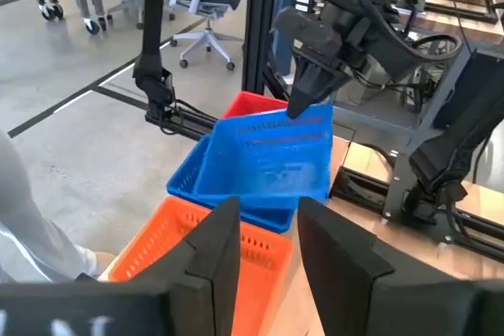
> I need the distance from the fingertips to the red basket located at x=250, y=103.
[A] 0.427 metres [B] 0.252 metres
A
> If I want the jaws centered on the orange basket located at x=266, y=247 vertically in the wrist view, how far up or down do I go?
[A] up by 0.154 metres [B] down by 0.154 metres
B
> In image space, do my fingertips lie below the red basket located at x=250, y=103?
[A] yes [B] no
A
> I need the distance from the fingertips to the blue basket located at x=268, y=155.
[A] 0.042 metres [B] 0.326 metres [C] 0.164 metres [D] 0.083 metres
B
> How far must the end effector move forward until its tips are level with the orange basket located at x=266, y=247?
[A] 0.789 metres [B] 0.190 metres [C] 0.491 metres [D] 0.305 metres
B
